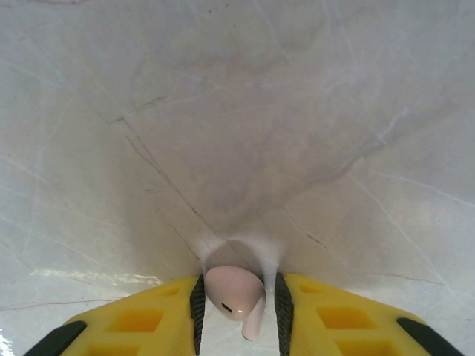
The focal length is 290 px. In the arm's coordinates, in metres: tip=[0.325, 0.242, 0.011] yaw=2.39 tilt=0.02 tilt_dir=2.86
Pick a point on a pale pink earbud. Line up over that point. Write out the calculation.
Pale pink earbud: at (231, 293)
Going straight down, the gripper lands at: (238, 288)
Error right in the image ≈ -0.003 m
Error up in the image ≈ 0.006 m
Image right, in the arm's axes = (cos(yaw), sin(yaw)) = (cos(2.39), sin(2.39)) = (-0.731, 0.683)
Image up, in the arm's axes = (-sin(yaw), cos(yaw)) = (-0.683, -0.731)
Move = error right × image right + error up × image up = -0.003 × (-0.731, 0.683) + 0.006 × (-0.683, -0.731) = (-0.002, -0.006) m
Goal = tip + move = (0.325, 0.242) + (-0.002, -0.006) = (0.323, 0.236) m
Distance to move = √((-0.002)² + (-0.006)²) = 0.006 m
Lined up before the move (within 0.02 m)? 0.006 < 0.02, so yes
